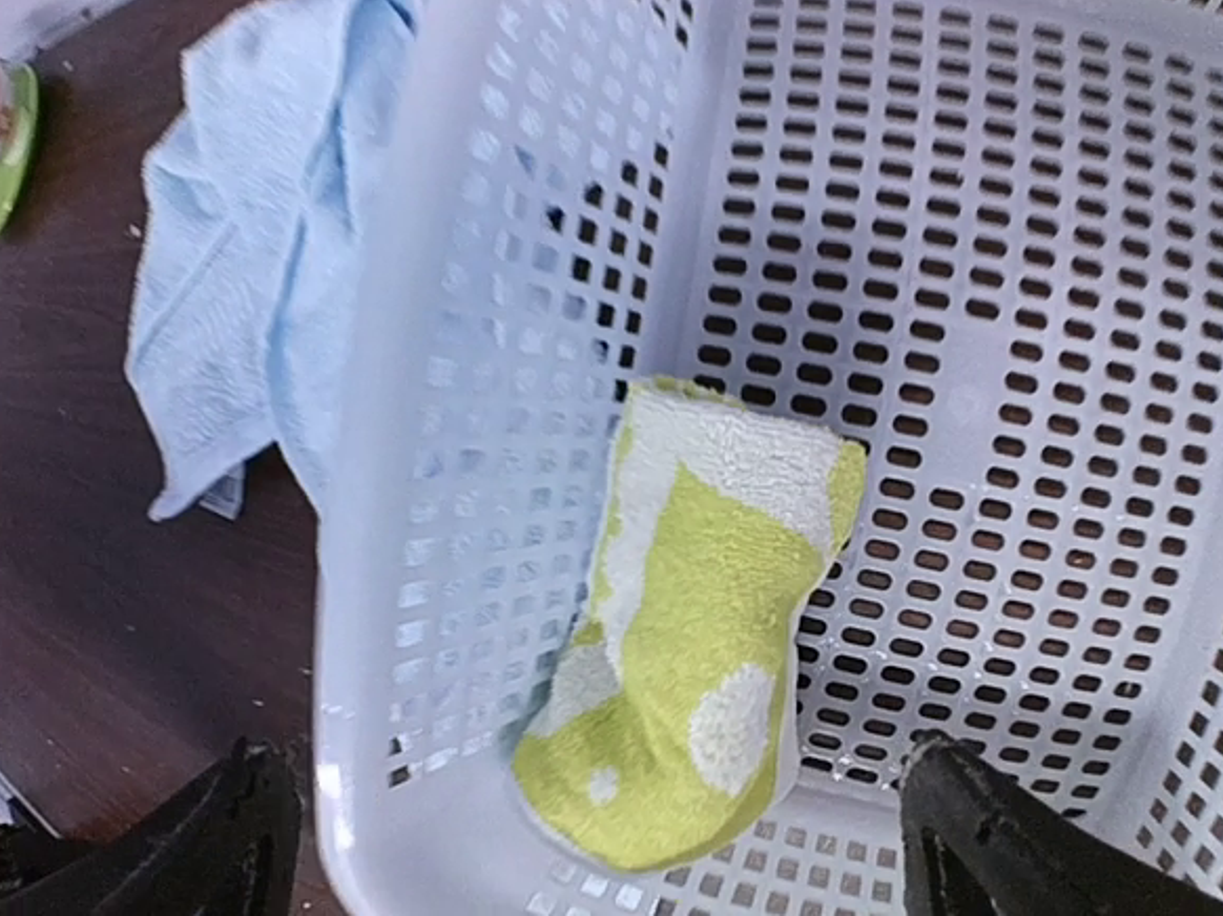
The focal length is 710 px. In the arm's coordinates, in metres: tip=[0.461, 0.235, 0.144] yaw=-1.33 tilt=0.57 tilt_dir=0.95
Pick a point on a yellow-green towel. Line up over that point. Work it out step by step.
Yellow-green towel: at (660, 748)
Where the gripper would land: (709, 649)
Gap right in the picture ≈ -0.012 m
Gap up in the picture ≈ -0.028 m
Picture right, in the arm's axes = (cos(yaw), sin(yaw)) = (cos(-1.33), sin(-1.33)) = (0.238, -0.971)
Picture up, in the arm's axes = (-sin(yaw), cos(yaw)) = (0.971, 0.238)
Move = gap right × picture right + gap up × picture up = -0.012 × (0.238, -0.971) + (-0.028) × (0.971, 0.238) = (-0.030, 0.005) m
Goal = tip + move = (0.461, 0.235) + (-0.030, 0.005) = (0.431, 0.240) m
Length of the move = √((-0.030)² + 0.005²) = 0.030 m
Lined up before the move (within 0.02 m)? 0.030 ≥ 0.02, so no
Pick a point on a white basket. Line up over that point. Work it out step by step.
White basket: at (883, 171)
Where the gripper would land: (709, 649)
Gap right in the picture ≈ 0.043 m
Gap up in the picture ≈ 0.126 m
Picture right, in the arm's axes = (cos(yaw), sin(yaw)) = (cos(-1.33), sin(-1.33)) = (0.238, -0.971)
Picture up, in the arm's axes = (-sin(yaw), cos(yaw)) = (0.971, 0.238)
Move = gap right × picture right + gap up × picture up = 0.043 × (0.238, -0.971) + 0.126 × (0.971, 0.238) = (0.133, -0.012) m
Goal = tip + move = (0.461, 0.235) + (0.133, -0.012) = (0.594, 0.223) m
Length of the move = √(0.133² + (-0.012)²) = 0.134 m
Lined up before the move (within 0.02 m)? 0.134 ≥ 0.02, so no
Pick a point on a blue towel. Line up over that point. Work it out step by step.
Blue towel: at (263, 175)
Where the gripper would land: (709, 649)
Gap right in the picture ≈ -0.192 m
Gap up in the picture ≈ 0.156 m
Picture right, in the arm's axes = (cos(yaw), sin(yaw)) = (cos(-1.33), sin(-1.33)) = (0.238, -0.971)
Picture up, in the arm's axes = (-sin(yaw), cos(yaw)) = (0.971, 0.238)
Move = gap right × picture right + gap up × picture up = -0.192 × (0.238, -0.971) + 0.156 × (0.971, 0.238) = (0.106, 0.224) m
Goal = tip + move = (0.461, 0.235) + (0.106, 0.224) = (0.567, 0.459) m
Length of the move = √(0.106² + 0.224²) = 0.248 m
Lined up before the move (within 0.02 m)? 0.248 ≥ 0.02, so no
